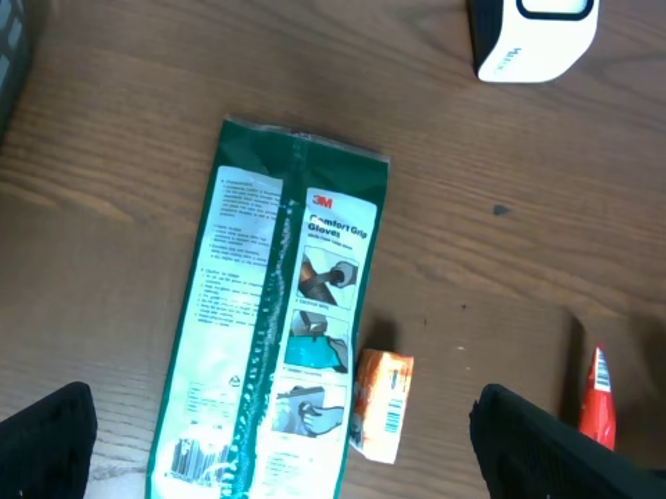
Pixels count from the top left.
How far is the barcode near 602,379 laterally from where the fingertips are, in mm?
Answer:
260 mm right to line up with the barcode near 602,379.
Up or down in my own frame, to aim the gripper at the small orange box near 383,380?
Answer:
For pointing at the small orange box near 383,380, the required vertical shift in gripper coordinates is down.
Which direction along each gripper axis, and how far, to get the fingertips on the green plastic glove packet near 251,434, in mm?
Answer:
In the tool frame, the offset from the fingertips to the green plastic glove packet near 251,434 is 20 mm left, 179 mm down and 152 mm forward.
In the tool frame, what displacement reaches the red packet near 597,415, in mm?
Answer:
The TCP reaches the red packet near 597,415 after a tool-frame translation of 250 mm right, 200 mm down and 189 mm forward.
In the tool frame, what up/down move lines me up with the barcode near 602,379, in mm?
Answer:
For the arm to point straight at the barcode near 602,379, its up/down shift in the end effector's frame is 179 mm down.
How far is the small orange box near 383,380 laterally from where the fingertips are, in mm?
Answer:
73 mm right to line up with the small orange box near 383,380.
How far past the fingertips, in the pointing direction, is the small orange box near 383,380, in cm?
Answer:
I'd say 17.6 cm.
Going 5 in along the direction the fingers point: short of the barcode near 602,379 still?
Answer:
Yes.
